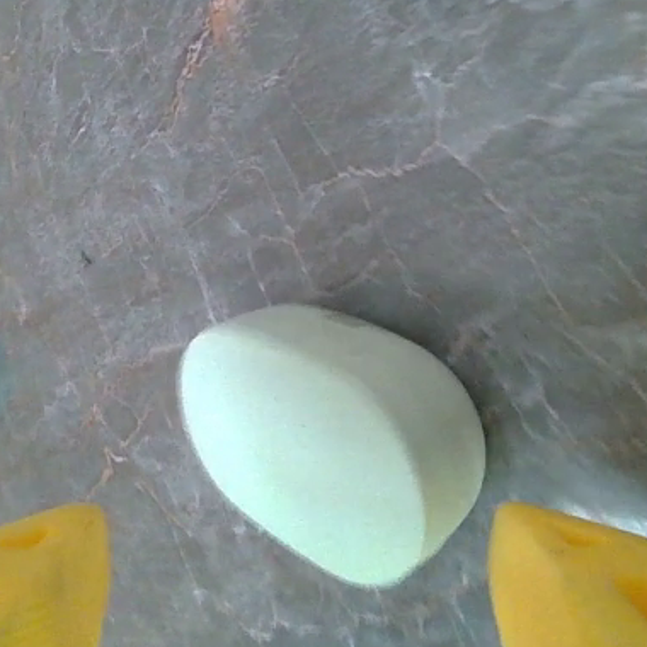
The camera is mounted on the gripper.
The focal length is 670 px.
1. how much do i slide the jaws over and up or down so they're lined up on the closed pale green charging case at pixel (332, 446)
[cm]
Right 0.5 centimeters, up 0.4 centimeters
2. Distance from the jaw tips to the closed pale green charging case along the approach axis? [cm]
About 1.5 centimeters
